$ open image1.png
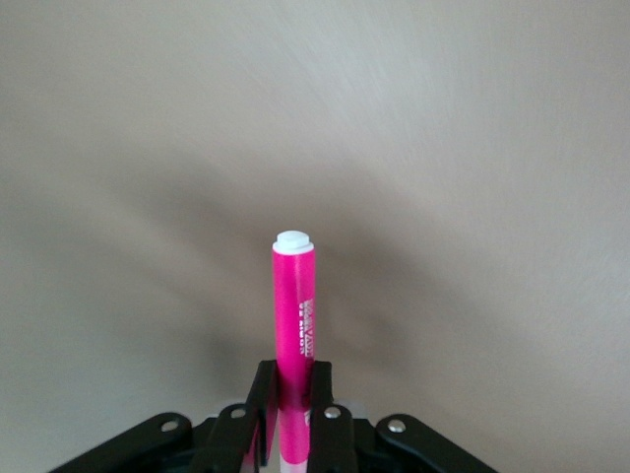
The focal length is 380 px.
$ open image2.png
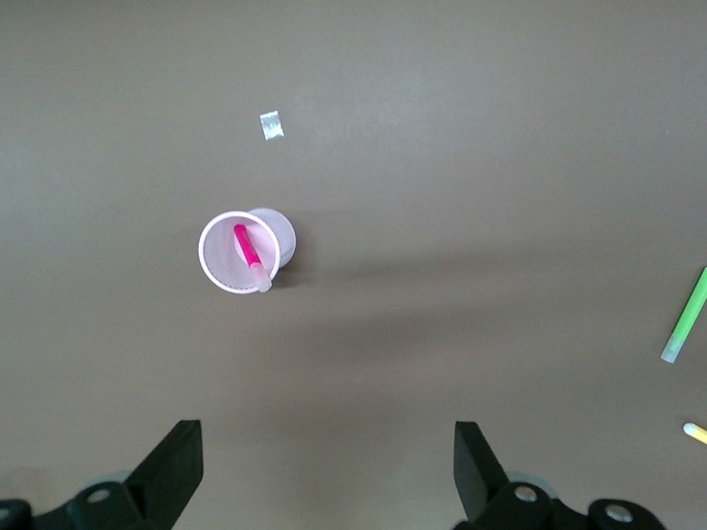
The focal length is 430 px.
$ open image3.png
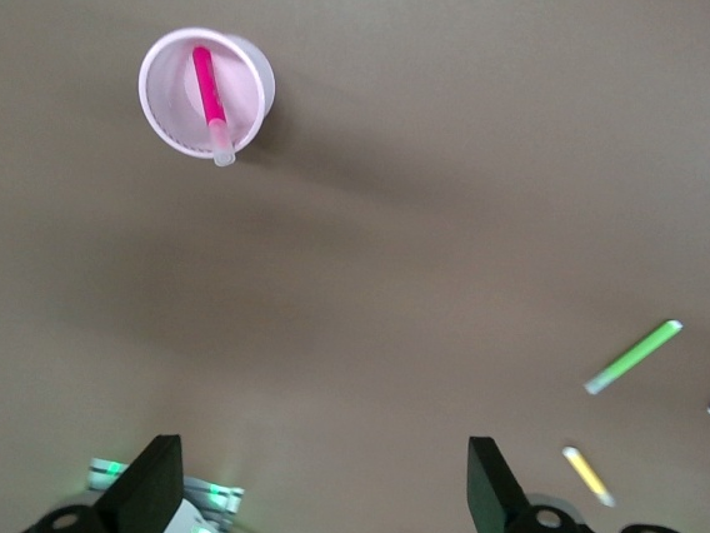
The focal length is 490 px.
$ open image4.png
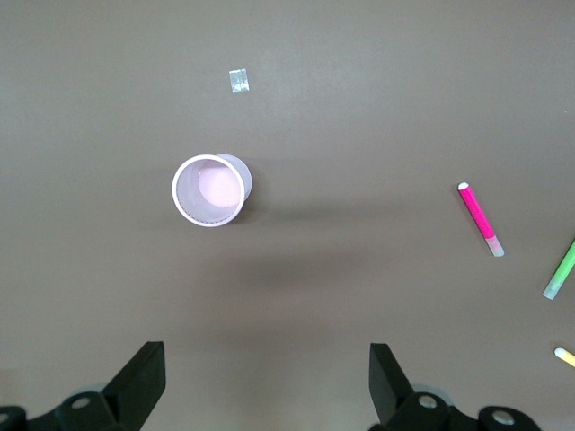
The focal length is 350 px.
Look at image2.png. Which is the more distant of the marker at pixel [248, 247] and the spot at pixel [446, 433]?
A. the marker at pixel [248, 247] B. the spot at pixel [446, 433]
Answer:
B. the spot at pixel [446, 433]
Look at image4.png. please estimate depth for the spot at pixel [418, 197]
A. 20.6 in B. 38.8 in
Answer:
A. 20.6 in
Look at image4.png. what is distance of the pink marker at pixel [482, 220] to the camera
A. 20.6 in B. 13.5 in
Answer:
A. 20.6 in
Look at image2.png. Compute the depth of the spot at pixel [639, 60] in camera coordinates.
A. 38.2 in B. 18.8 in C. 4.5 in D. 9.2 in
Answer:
B. 18.8 in
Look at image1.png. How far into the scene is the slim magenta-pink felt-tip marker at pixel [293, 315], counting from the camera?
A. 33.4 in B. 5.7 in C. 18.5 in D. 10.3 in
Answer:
B. 5.7 in
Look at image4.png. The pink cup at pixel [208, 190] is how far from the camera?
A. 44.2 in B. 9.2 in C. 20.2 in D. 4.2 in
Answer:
C. 20.2 in
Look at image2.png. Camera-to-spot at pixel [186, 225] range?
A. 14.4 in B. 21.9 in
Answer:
B. 21.9 in
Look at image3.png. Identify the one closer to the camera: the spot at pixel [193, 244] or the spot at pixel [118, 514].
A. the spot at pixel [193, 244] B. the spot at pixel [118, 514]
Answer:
B. the spot at pixel [118, 514]
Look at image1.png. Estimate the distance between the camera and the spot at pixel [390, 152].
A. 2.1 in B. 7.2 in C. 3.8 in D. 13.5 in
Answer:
B. 7.2 in
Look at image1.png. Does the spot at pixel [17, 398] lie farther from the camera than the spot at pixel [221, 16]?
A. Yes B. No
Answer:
A. Yes
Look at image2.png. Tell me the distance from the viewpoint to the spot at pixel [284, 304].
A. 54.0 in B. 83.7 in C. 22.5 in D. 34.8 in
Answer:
C. 22.5 in
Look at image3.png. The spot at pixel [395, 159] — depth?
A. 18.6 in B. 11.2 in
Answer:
A. 18.6 in
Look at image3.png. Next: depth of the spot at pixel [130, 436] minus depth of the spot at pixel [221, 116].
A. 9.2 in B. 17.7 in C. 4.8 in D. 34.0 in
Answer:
A. 9.2 in
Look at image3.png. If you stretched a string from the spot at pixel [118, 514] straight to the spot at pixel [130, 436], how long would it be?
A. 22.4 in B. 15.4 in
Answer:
A. 22.4 in
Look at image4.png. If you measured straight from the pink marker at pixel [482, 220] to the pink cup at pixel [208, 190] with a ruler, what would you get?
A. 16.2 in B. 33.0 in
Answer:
A. 16.2 in
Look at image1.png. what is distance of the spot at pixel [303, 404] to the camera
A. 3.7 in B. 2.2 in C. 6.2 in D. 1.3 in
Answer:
C. 6.2 in
